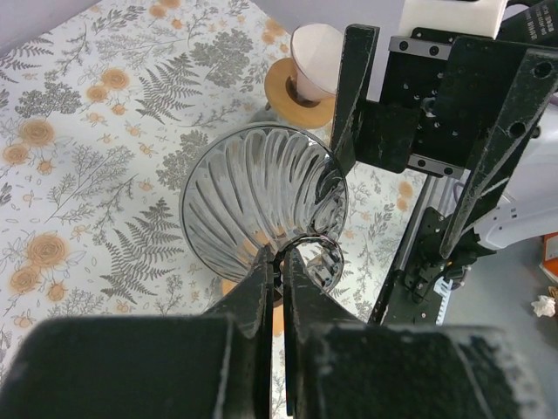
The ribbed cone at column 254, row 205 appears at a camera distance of 18.8 cm.
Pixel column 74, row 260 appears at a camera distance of 44.9 cm.
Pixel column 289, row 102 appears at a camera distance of 49.8 cm.
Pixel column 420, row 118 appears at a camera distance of 24.0 cm.
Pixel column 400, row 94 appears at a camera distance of 24.5 cm.
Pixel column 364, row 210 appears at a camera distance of 67.4 cm.
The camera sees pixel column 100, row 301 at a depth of 44.7 cm.
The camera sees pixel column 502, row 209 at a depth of 54.7 cm.
